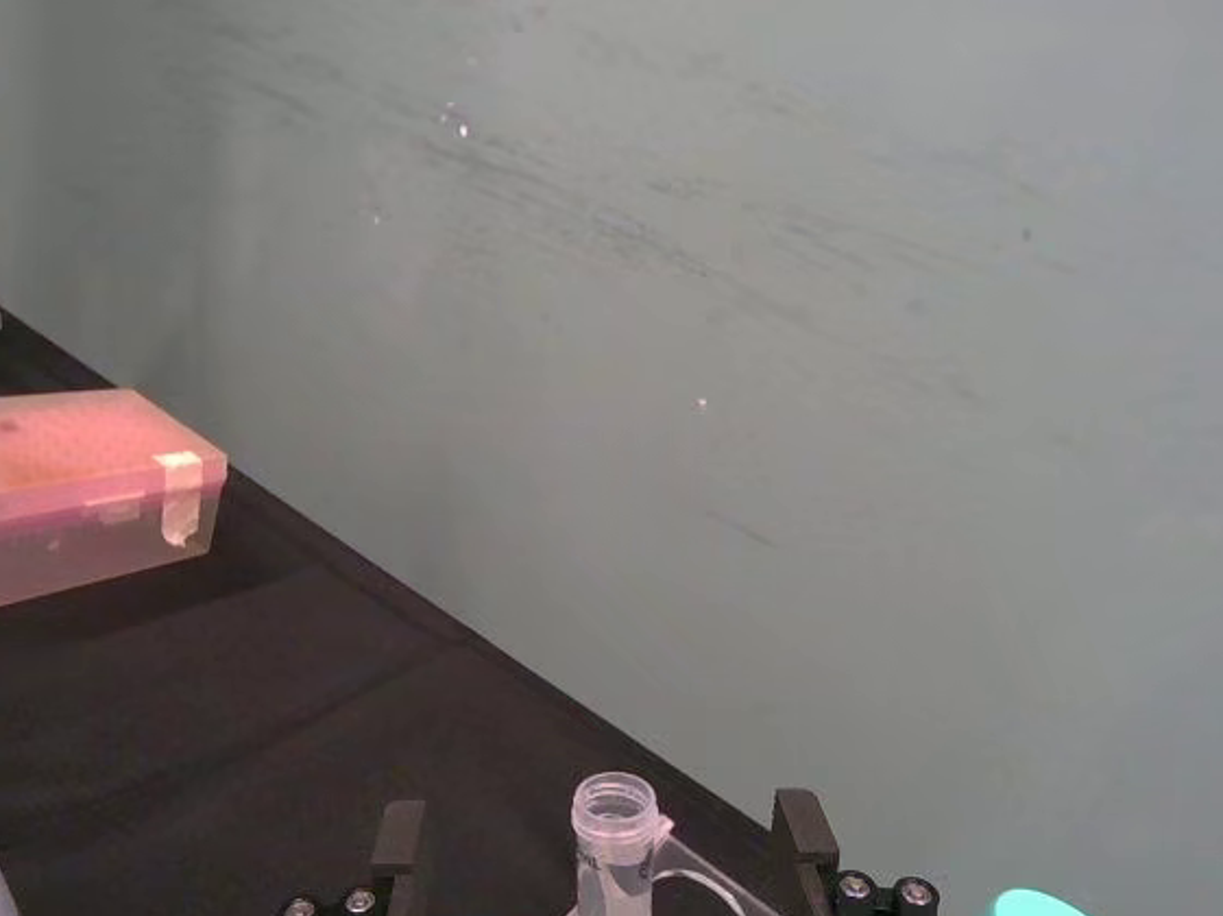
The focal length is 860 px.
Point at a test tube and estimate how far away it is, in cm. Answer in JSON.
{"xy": [613, 805], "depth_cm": 19.0}
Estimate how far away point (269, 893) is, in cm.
27.1
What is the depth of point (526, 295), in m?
0.79
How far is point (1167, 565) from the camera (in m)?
0.58
